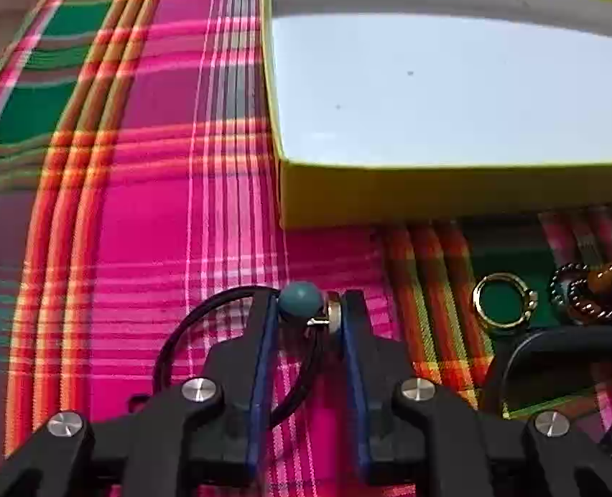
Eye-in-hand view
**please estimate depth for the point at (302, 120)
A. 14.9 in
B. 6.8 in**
B

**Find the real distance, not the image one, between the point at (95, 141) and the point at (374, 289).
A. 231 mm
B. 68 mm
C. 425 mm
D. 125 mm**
D

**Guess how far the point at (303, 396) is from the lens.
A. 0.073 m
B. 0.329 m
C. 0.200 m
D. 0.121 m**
D

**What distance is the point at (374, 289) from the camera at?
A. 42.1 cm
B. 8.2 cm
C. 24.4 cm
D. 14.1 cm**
D

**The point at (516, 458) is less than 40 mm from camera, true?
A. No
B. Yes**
A

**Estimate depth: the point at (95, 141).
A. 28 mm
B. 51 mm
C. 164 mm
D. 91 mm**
C

